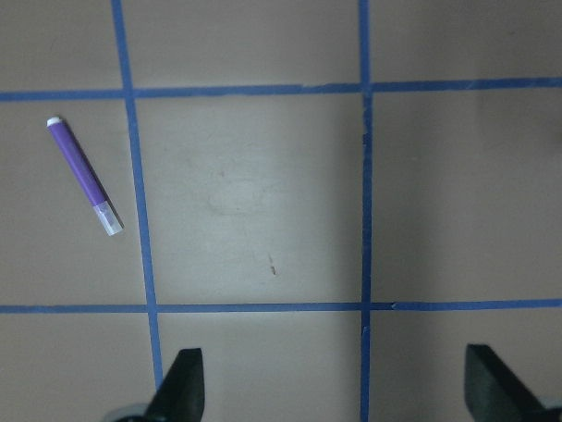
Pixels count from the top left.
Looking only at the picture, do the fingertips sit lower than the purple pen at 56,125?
yes

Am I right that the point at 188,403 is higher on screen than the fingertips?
no

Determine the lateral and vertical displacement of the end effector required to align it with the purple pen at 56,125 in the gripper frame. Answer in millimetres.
261 millimetres to the left / 103 millimetres up

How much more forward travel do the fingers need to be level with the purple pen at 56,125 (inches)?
11.3 inches

